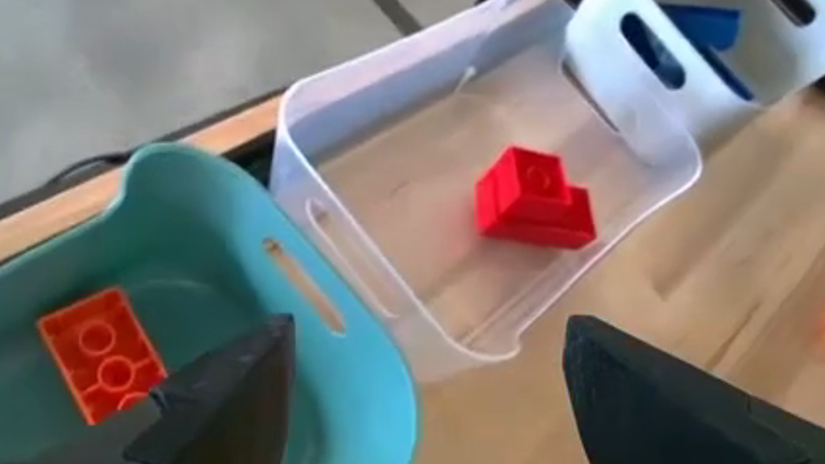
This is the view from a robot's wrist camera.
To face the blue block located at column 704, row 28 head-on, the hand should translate 22.3 centimetres to the right and 4.5 centimetres up.
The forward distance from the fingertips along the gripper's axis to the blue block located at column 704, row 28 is 38.6 centimetres.
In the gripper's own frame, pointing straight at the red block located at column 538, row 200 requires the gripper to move down.
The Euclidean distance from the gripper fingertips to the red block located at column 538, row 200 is 22.1 centimetres.
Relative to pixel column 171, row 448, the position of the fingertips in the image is higher.
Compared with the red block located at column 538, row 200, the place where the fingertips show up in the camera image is lower.
